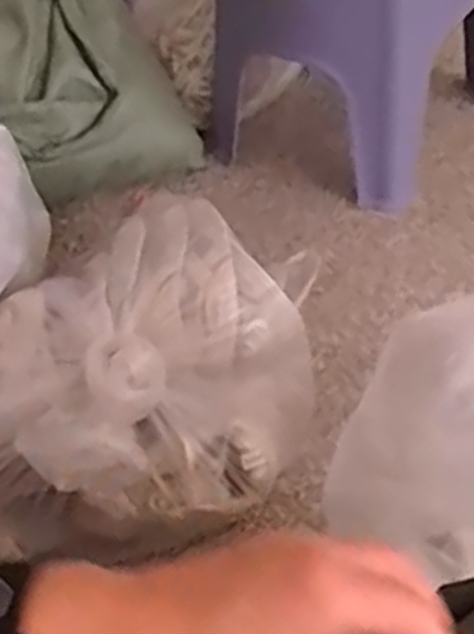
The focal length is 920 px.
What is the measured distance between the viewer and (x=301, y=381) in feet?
3.34

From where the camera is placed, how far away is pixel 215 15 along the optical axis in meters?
1.30

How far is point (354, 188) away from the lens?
134.5cm

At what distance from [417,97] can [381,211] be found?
0.17 meters

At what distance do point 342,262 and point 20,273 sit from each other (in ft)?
1.61

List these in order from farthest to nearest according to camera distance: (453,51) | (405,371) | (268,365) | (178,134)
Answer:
(453,51), (178,134), (268,365), (405,371)

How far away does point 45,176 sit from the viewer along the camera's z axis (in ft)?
4.09

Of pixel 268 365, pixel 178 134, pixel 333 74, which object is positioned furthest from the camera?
pixel 178 134

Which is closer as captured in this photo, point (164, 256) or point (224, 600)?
point (224, 600)

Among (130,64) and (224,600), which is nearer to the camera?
(224,600)

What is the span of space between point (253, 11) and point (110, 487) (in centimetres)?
74.0

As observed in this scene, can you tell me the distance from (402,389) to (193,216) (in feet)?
1.29

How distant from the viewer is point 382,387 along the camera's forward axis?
0.71 m

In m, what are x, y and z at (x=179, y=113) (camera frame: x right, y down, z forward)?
(-0.085, -0.301, 1.365)

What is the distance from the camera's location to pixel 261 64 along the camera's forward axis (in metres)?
1.36

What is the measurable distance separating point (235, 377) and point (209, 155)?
571mm

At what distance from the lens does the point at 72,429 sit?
85.2 centimetres

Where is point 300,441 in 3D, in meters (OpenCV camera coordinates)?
(0.072, 0.144, 1.062)

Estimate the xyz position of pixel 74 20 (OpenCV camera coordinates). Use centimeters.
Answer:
(-21.3, -38.8, 119.8)

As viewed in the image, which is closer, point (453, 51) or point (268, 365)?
point (268, 365)

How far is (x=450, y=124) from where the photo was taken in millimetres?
1459

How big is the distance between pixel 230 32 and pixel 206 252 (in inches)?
19.21

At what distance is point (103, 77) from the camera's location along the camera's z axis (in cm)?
120.8
